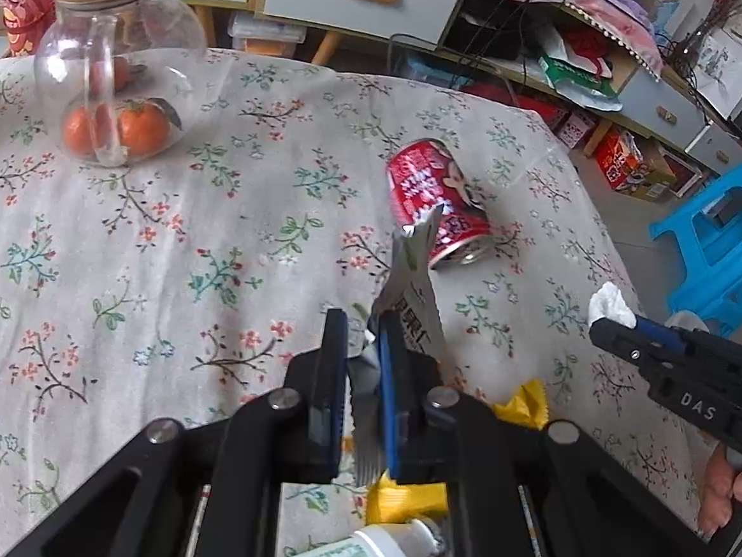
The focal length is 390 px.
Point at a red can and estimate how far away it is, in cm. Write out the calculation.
Pixel: (424, 173)
Opposite edges: (401, 148), (468, 262)
Size in pixels = √((468 − 401)² + (262 − 148)²) = 132 px
Physical size ≈ 9.2 cm
Distance from the camera = focal length × physical size ÷ size in pixels = 390 × 9.2 ÷ 132 = 27.2 cm
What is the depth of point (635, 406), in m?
0.238
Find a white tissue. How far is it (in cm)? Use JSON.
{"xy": [607, 302], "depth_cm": 21.9}
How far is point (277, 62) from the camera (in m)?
0.347
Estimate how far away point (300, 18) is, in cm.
68.4
